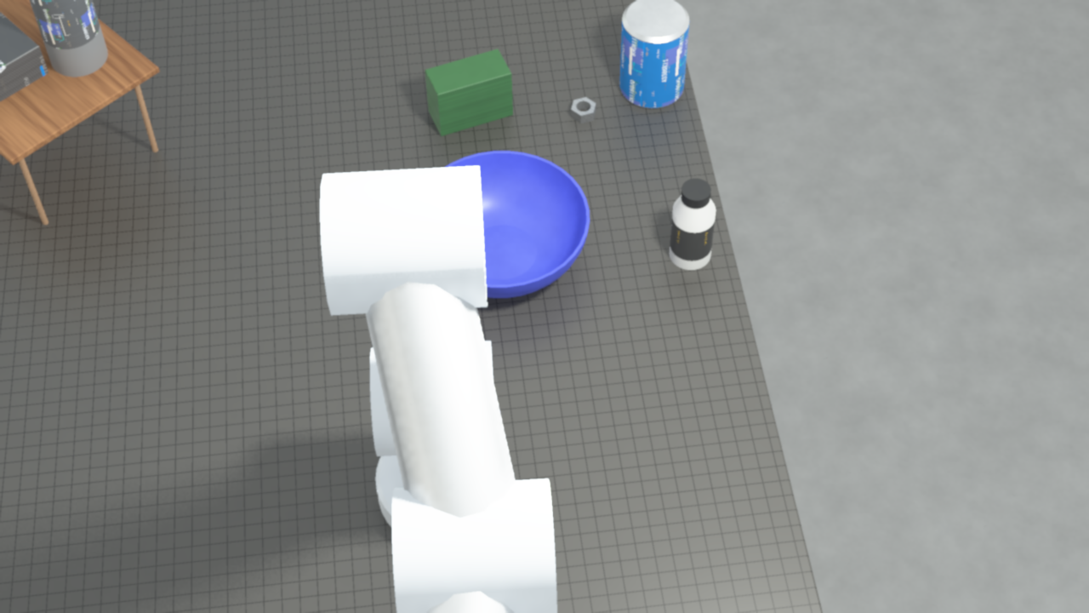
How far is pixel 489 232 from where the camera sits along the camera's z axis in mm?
1768

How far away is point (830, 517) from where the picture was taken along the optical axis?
2269mm

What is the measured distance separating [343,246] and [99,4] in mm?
1065

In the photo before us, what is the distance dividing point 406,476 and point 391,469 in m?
0.46

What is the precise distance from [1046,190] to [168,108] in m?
1.44

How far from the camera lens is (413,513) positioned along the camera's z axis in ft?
3.54

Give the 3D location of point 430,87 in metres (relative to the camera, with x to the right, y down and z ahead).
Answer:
(-0.126, -0.243, 1.827)

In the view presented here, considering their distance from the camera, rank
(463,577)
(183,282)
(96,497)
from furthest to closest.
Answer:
(183,282)
(96,497)
(463,577)

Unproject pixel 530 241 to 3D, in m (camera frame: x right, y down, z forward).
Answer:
(-0.015, -0.070, 1.760)

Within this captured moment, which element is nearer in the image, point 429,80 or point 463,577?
point 463,577

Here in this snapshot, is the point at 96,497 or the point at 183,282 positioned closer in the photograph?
the point at 96,497

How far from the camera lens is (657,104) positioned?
1.87 m

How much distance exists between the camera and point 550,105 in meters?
1.89

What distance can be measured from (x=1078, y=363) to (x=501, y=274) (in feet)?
3.56

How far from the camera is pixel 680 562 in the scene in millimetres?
1531

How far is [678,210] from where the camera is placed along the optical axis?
66.35 inches

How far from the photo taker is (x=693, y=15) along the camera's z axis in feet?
9.43

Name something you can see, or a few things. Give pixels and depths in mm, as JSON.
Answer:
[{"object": "can", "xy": [653, 52], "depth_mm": 1807}, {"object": "box", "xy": [469, 92], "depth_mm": 1821}]
